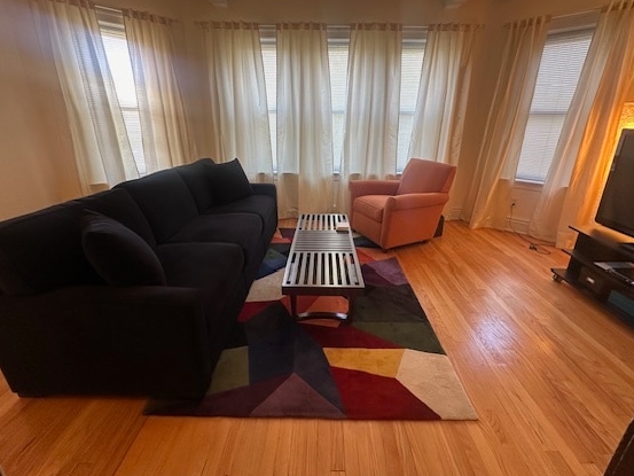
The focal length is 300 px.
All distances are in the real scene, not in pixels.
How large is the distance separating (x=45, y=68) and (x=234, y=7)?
6.53 ft

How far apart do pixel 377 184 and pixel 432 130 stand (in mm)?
1002

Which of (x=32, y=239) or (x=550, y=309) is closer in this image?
(x=32, y=239)

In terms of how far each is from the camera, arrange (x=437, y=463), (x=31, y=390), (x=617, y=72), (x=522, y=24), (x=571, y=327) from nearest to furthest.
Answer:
(x=437, y=463), (x=31, y=390), (x=571, y=327), (x=617, y=72), (x=522, y=24)

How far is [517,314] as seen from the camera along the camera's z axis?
7.05ft

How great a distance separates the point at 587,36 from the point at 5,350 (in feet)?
16.1

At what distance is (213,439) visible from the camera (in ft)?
4.34

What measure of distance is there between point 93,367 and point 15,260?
56 centimetres

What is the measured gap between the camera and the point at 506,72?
3.28m

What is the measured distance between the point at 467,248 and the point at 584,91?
185 cm

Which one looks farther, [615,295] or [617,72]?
[617,72]

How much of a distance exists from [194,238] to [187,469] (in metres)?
1.38

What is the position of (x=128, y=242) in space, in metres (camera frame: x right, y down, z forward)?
(-0.84, 0.02, 1.35)

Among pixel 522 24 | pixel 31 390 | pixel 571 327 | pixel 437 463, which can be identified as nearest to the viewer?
pixel 437 463

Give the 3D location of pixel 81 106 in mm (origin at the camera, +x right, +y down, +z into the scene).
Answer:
(-2258, -1276, 2863)

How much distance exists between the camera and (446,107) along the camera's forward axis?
353 cm

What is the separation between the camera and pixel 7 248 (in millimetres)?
1210

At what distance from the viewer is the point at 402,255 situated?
3.05m

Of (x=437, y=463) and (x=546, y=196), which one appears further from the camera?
(x=546, y=196)

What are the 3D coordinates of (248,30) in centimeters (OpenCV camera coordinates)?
(-79, -239, 337)

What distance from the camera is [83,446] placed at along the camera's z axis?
4.26 feet

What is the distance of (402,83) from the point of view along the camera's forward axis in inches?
141

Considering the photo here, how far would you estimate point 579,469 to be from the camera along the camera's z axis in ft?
4.00
